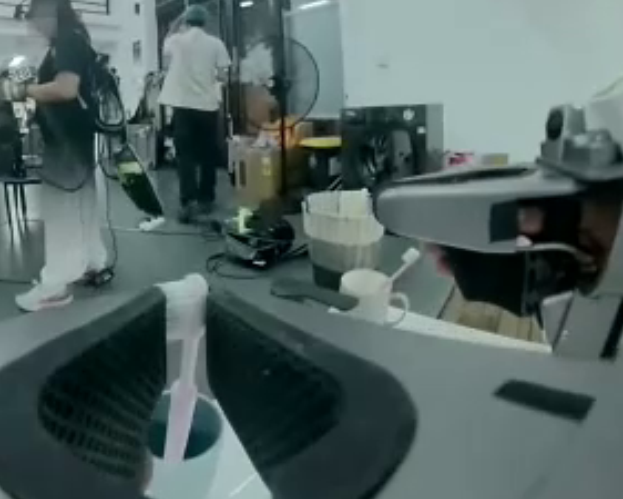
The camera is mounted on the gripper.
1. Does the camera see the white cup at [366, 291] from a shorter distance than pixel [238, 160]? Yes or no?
yes
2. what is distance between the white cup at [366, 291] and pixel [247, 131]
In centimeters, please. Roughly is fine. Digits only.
383
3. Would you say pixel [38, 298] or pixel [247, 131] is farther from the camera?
pixel [247, 131]
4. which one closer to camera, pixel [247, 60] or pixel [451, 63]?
pixel [451, 63]
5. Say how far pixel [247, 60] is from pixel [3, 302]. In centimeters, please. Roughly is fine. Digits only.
364
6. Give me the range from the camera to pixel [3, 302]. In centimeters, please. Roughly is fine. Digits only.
115
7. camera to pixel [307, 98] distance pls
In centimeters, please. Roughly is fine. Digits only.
350
